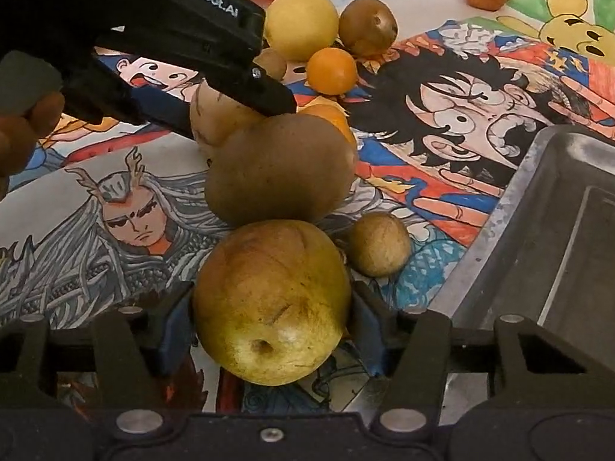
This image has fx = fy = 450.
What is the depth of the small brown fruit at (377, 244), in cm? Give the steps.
Physical size ≈ 2.7 cm
Edge pixels: (359, 218), (397, 273)
Size in the image = √((397 − 359)² + (273 − 218)²) = 67 px
Distance from the camera = focal length × physical size / size in the image = 450 × 2.7 / 67 = 18.1 cm
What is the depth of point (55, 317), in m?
0.163
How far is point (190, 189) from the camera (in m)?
0.229
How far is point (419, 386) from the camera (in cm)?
6.4
